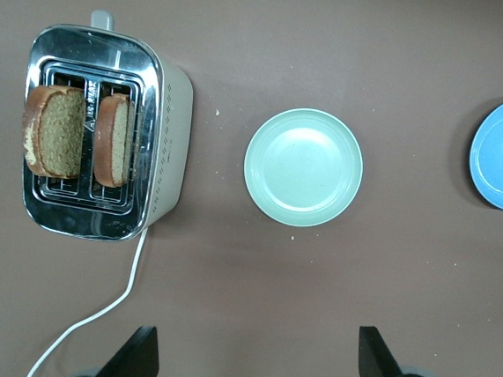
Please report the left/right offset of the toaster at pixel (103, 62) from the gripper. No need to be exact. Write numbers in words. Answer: seven inches left
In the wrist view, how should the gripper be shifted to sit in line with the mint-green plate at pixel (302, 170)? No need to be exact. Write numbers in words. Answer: two inches right and three inches up
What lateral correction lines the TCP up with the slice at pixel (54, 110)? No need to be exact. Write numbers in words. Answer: nine inches left
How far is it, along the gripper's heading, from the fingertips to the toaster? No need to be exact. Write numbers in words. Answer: nine inches
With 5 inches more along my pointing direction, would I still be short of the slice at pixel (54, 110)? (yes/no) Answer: yes
